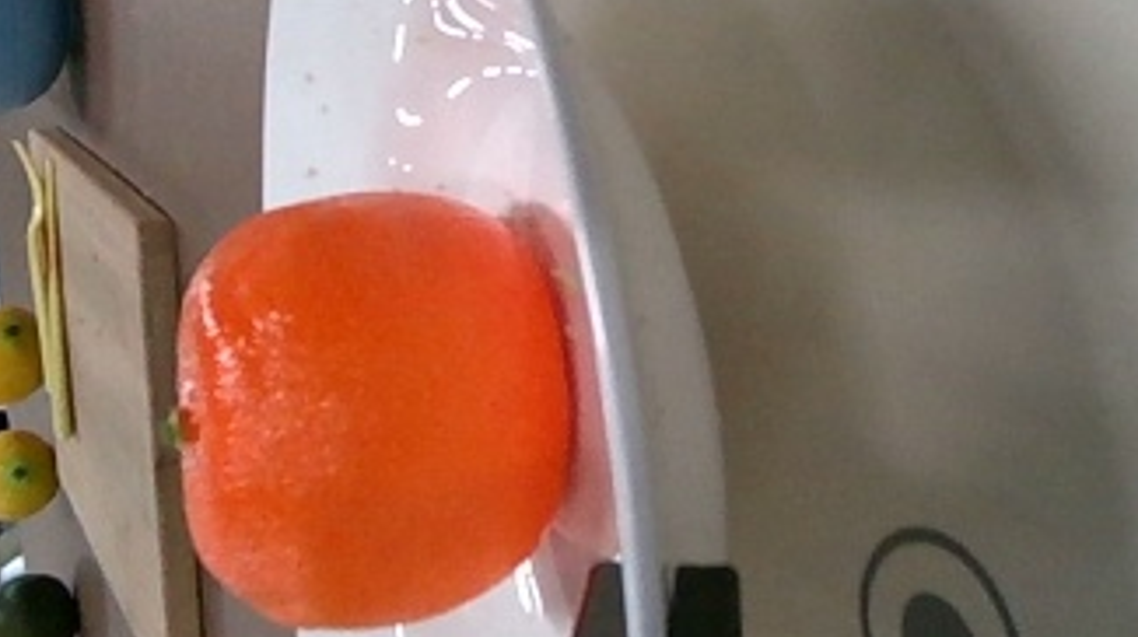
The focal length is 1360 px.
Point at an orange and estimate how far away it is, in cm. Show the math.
Location: (379, 411)
Endpoints: (376, 194), (376, 624)
Apparent size = 624 - 194 = 430 px
Actual size ≈ 6.4 cm
Distance = focal length * actual size / apparent size = 1360 * 6.4 / 430 = 20.2 cm
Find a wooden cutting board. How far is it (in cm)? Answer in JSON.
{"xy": [113, 257], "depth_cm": 63.2}
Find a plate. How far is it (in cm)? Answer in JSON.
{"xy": [418, 54], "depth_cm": 25.4}
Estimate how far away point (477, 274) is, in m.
0.20
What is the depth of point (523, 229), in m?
0.22
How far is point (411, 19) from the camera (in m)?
0.25
